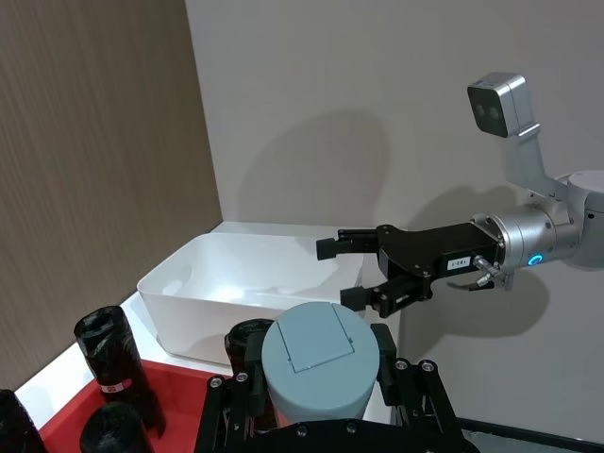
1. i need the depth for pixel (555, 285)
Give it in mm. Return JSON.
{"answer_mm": 882}
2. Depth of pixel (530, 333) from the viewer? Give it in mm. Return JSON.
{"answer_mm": 949}
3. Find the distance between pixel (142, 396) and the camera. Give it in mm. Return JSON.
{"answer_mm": 394}
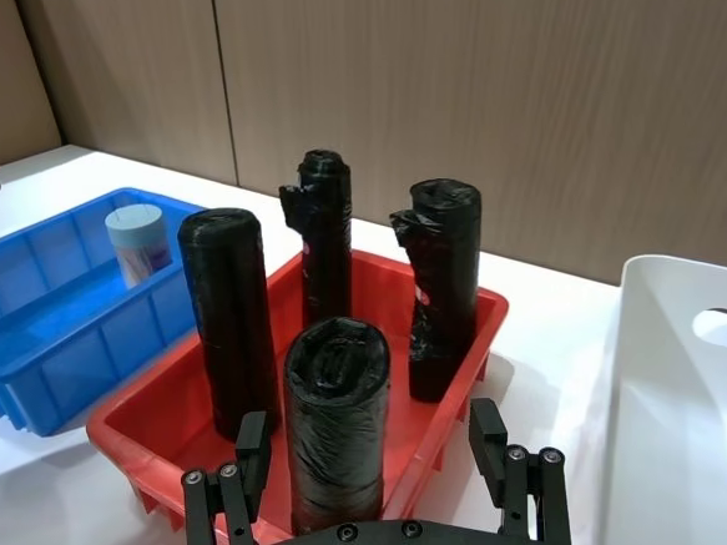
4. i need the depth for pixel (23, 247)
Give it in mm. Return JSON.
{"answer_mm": 441}
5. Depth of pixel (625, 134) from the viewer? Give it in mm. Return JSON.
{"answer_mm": 442}
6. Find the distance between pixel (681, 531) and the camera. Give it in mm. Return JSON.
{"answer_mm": 297}
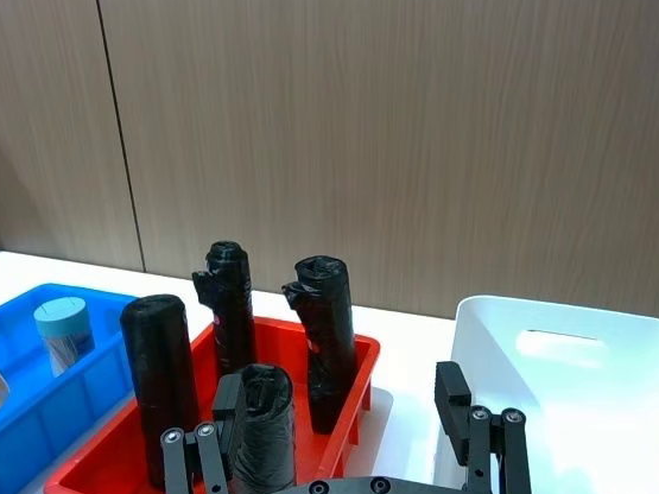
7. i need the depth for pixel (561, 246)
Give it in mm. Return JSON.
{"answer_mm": 550}
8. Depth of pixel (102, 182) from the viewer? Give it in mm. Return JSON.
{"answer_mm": 718}
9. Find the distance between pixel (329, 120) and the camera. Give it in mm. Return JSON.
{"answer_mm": 577}
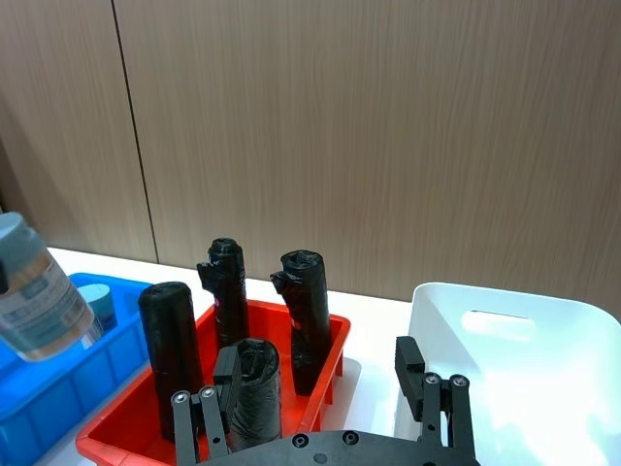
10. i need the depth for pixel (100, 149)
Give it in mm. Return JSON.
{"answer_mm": 703}
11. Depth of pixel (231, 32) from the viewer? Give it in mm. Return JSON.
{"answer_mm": 559}
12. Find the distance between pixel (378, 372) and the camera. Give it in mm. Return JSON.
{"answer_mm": 474}
